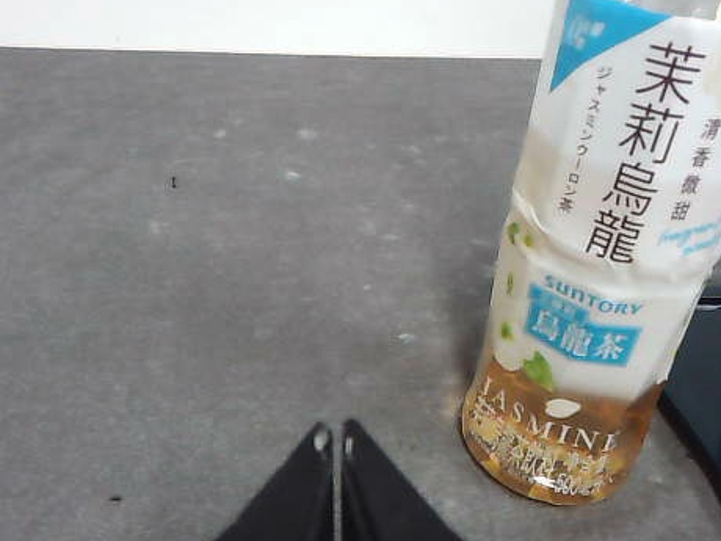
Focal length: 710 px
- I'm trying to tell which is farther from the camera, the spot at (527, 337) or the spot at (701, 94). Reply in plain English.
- The spot at (527, 337) is farther.
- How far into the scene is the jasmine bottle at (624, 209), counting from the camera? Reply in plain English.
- Somewhere near 0.196 m.
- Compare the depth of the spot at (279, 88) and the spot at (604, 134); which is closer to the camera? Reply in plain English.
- I'd say the spot at (604, 134).
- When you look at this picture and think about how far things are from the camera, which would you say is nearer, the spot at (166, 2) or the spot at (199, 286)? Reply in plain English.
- Going with the spot at (199, 286).
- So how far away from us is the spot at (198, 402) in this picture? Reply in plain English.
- About 0.289 m from the camera.
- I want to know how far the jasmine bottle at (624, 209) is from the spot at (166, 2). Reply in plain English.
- Best guess: 0.565 m.
